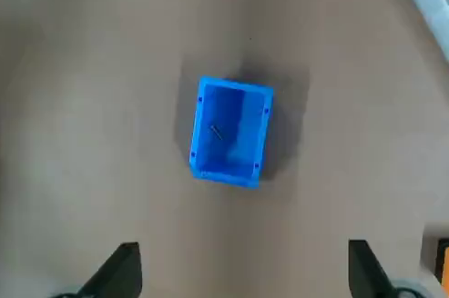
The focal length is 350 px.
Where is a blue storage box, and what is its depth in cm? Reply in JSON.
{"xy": [232, 114], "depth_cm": 61.5}
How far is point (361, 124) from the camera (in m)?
0.60
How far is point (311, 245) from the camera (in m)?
0.65
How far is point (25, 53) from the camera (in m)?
0.63
